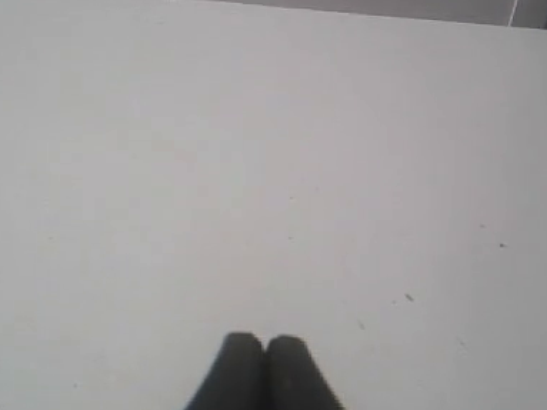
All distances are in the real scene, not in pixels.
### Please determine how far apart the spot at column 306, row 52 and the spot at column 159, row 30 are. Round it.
5 inches.

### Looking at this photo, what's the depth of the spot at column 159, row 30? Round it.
25 inches.

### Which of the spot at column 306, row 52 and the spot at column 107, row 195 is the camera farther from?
The spot at column 306, row 52.

